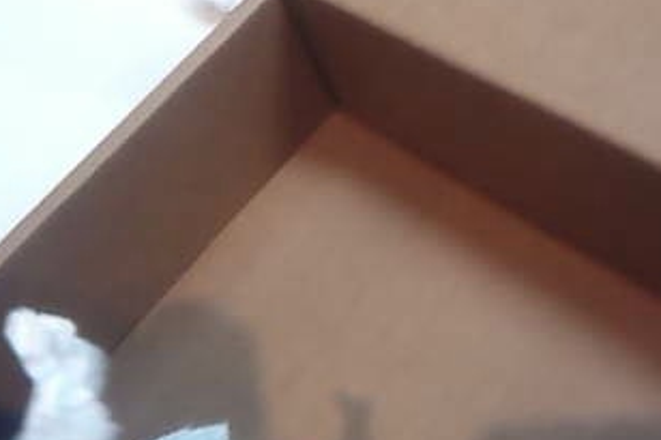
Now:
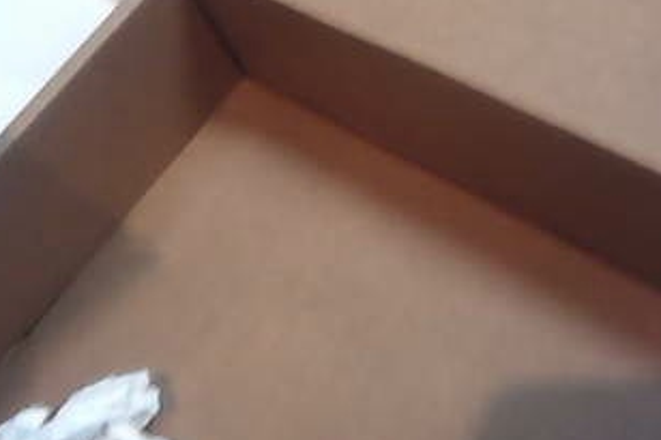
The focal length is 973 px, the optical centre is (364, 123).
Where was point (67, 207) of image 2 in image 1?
[148, 240]
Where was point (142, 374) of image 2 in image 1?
[220, 428]
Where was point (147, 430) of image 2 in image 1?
out of view
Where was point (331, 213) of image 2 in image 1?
[429, 265]
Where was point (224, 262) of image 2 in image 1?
[310, 311]
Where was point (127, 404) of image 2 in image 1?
out of view
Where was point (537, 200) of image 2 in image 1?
out of view
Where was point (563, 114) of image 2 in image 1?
out of view
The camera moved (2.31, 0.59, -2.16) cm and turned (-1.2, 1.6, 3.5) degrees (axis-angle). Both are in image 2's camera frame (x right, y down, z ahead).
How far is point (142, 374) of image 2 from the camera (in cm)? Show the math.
In image 1: (220, 428)
Lens distortion: small
Corrected for the turn = (220, 428) rotated by (1.2, -1.6, -3.5) degrees = (211, 416)
Disparity in x = 211 − 142 = 69 px
Pixels from centre = 211 − 364 = -153 px
Depth = (focal length × move right − pixels from centre × move ahead) ÷ disparity = (973 × 2.31 − (-153) × (-2.16)) ÷ 69 = (2247.63 − 330.48) ÷ 69 = 1917.15 ÷ 69 = 27.8 cm
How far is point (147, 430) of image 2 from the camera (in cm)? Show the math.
In image 1: out of view, so can't triangulate
Estimated depth ≈ 28.1 cm
